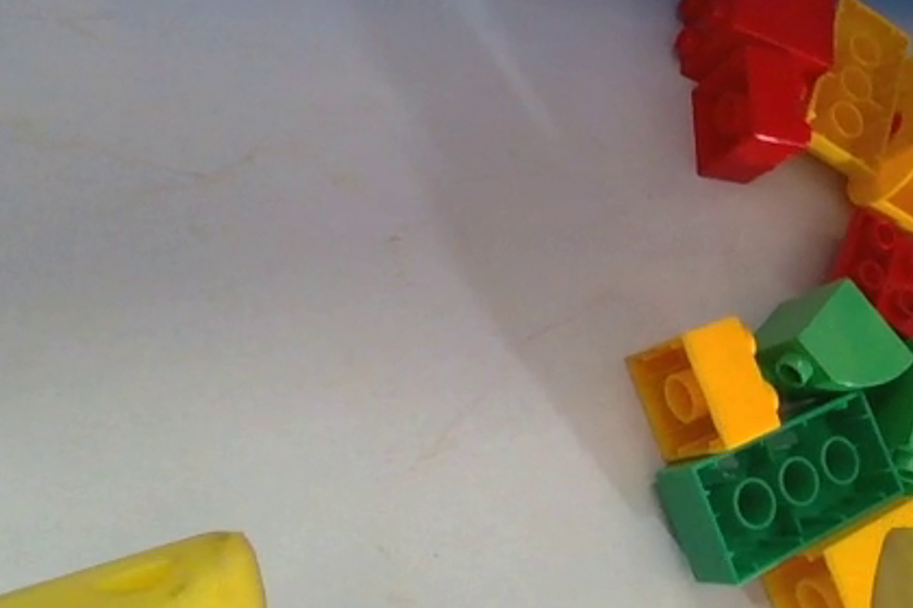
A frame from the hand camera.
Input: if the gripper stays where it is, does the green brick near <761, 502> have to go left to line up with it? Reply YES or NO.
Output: YES
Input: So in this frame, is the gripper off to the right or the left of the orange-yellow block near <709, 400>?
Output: left
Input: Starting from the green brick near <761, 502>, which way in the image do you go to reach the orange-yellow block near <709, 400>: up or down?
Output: up
